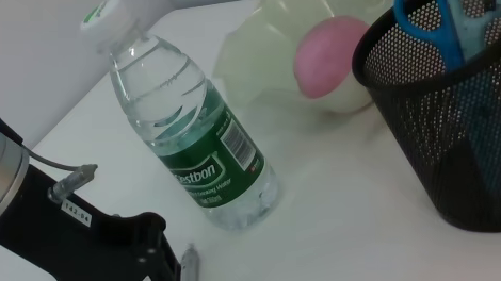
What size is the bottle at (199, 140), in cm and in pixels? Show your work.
Physical size ~ 17.9 cm
Endpoints: (95, 9), (261, 217)
Apparent size = sqrt((261 - 95)**2 + (217 - 9)**2) = 266 px
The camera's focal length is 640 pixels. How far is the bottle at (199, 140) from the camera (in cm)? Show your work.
Distance = focal length * physical size / apparent size = 640 * 17.9 / 266 = 43.1 cm
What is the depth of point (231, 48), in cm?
55.4
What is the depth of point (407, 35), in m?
0.334
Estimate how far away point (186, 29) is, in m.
0.842
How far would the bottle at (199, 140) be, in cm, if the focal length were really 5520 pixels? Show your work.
Distance = focal length * physical size / apparent size = 5520 * 17.9 / 266 = 371.5 cm
